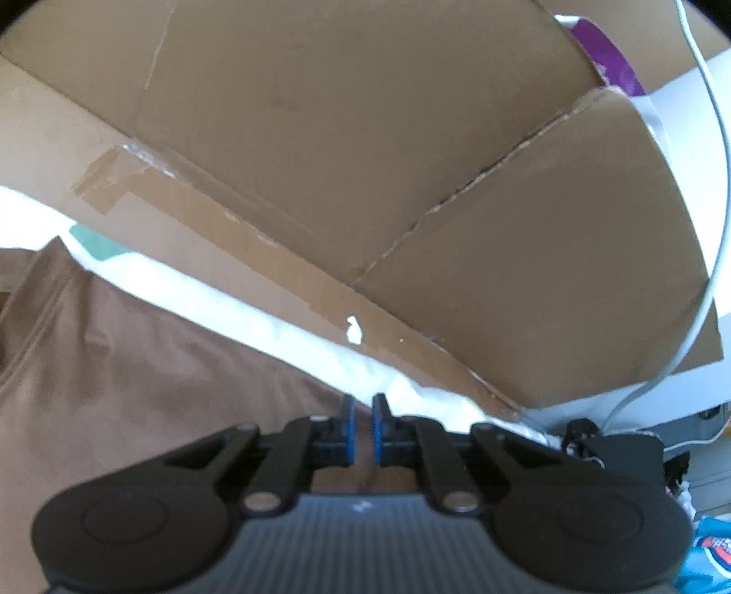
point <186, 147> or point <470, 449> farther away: Point <186, 147>.
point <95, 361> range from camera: 117 mm.
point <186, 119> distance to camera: 165 mm.
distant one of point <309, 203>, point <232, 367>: Point <309, 203>.
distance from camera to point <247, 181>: 193 mm.
